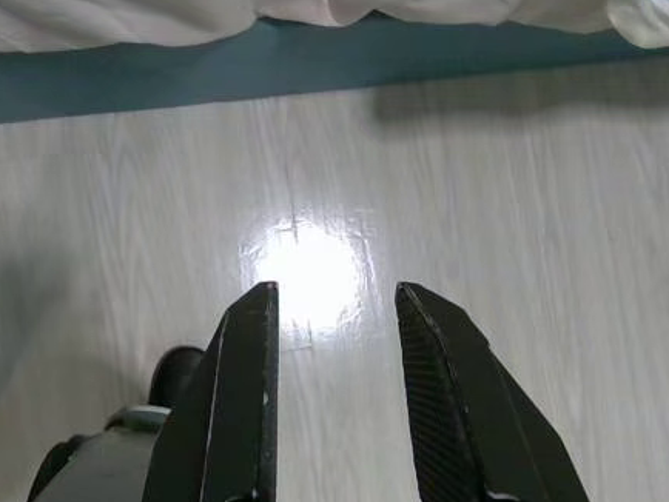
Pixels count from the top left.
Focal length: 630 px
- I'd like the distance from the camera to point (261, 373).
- 8.3 cm
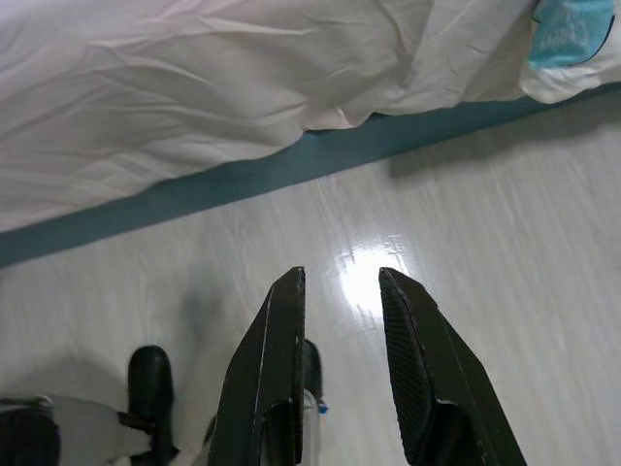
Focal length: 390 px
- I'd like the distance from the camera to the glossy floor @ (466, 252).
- 65.8 cm
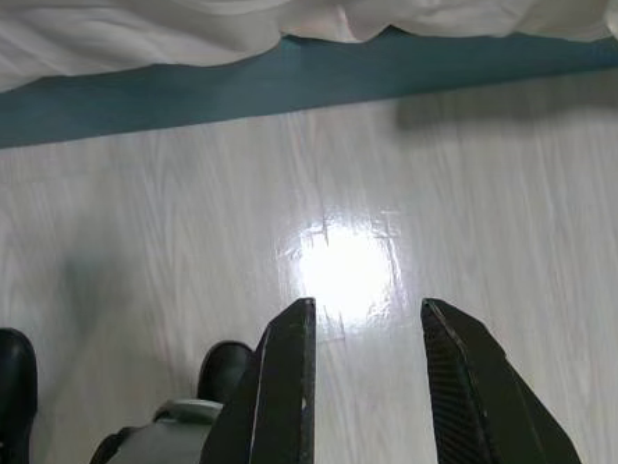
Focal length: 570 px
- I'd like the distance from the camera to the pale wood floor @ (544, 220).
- 67.9 cm
